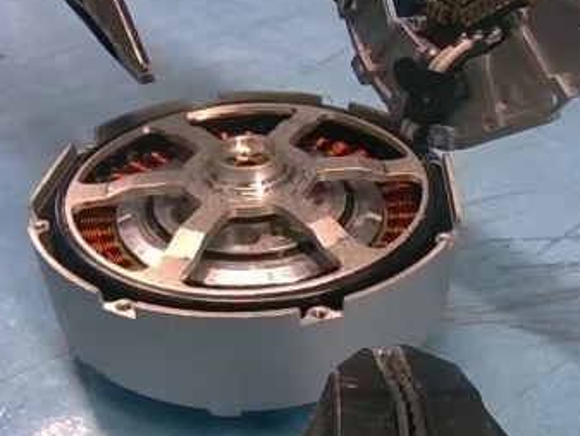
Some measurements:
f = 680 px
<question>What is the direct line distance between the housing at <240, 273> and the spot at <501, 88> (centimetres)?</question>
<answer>~7.1 centimetres</answer>
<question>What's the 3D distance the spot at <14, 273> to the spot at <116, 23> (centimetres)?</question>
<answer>~7.1 centimetres</answer>
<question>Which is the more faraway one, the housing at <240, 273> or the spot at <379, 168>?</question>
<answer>the spot at <379, 168></answer>
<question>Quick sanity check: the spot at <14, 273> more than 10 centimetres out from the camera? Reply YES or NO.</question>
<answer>YES</answer>
